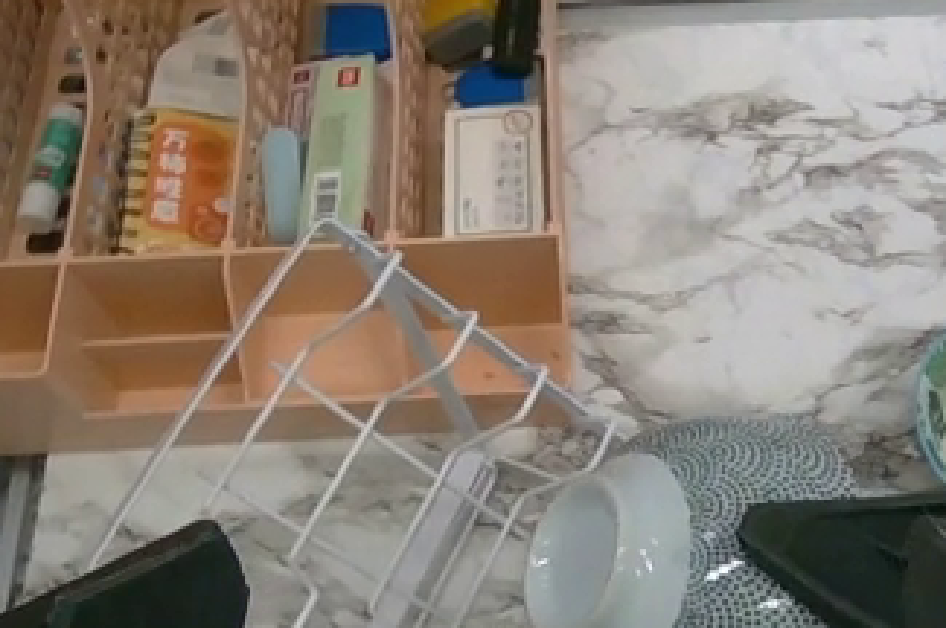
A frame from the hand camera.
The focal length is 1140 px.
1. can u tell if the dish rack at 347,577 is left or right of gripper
left
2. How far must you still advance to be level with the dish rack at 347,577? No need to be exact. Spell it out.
two hundred nineteen millimetres
